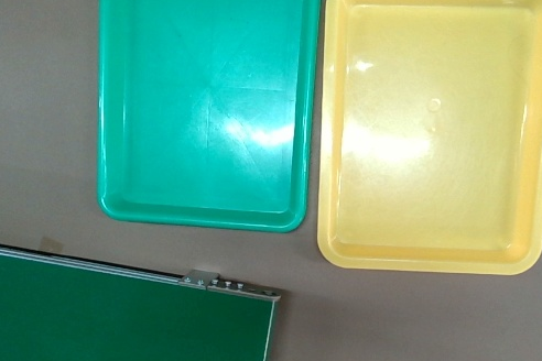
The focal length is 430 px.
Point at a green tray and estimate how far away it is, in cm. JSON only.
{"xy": [209, 44], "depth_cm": 50.8}
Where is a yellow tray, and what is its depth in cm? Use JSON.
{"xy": [444, 64], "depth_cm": 50.0}
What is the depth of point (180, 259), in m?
0.545
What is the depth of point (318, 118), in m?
0.510
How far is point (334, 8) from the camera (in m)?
0.471
